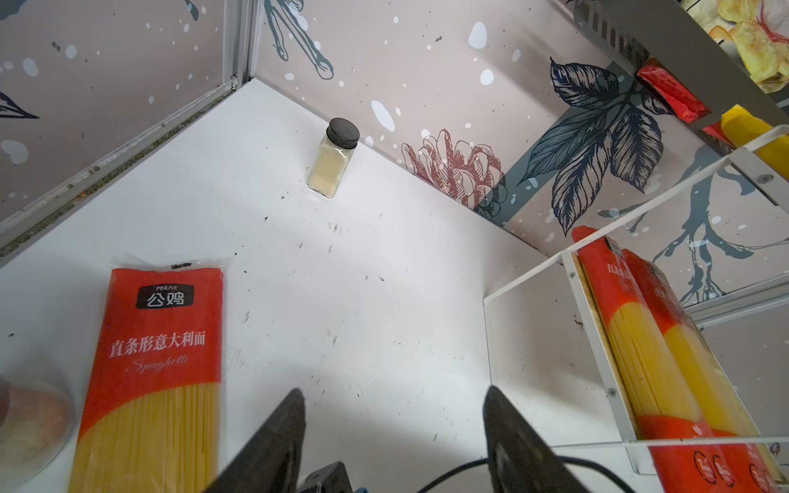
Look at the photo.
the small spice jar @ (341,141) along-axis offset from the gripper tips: 31.7 centimetres
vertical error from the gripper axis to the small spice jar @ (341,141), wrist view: up 3.4 centimetres
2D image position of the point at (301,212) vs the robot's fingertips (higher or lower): higher
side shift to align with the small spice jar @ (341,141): left 6.2 centimetres
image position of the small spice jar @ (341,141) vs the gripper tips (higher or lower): higher
